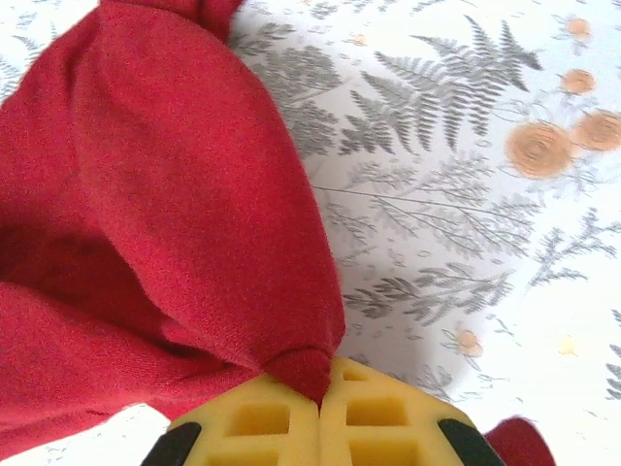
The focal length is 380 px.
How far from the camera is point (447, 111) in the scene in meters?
0.28

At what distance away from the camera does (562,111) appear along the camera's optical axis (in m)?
0.26

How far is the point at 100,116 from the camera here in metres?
0.23

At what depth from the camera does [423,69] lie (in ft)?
0.94

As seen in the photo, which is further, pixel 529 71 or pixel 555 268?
pixel 529 71

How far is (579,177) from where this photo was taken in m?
0.25

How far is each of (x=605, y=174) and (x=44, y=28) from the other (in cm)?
50.4

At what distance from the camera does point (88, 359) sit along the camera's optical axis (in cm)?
21.0

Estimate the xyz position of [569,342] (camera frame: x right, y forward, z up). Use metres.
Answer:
(0.159, 0.233, -0.068)

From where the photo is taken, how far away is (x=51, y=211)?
0.28m

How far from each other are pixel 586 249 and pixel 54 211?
1.231 ft

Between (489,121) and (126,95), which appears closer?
(126,95)

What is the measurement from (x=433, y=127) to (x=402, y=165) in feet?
0.12

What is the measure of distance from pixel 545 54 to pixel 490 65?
38 millimetres

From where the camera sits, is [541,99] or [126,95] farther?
[541,99]

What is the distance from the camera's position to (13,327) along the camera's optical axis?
223 mm

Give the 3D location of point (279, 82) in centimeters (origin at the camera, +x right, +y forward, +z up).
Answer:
(-2.7, 30.8, 12.3)

